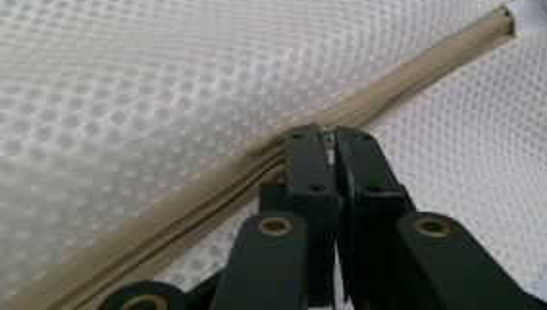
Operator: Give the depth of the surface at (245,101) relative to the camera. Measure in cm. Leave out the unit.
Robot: 10.9
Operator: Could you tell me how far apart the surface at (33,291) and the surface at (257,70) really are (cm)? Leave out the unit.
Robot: 7.3
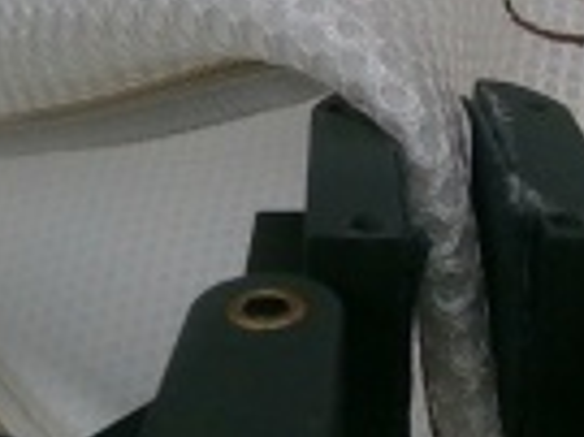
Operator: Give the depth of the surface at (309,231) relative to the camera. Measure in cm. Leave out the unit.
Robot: 7.9
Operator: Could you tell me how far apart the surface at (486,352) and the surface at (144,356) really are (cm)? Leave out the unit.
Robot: 8.0
